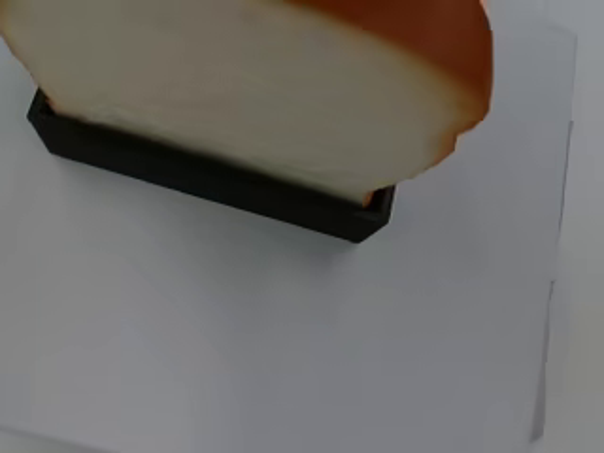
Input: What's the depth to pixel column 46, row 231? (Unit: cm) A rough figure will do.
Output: 21
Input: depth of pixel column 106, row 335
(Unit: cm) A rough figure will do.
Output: 20
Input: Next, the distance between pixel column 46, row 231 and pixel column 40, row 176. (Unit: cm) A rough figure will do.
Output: 2
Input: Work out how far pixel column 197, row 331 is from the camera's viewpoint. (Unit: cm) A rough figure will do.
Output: 21
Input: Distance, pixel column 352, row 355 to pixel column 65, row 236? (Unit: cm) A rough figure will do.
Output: 11
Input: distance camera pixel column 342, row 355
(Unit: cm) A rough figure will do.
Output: 22
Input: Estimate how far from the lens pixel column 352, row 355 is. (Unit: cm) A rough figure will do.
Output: 22
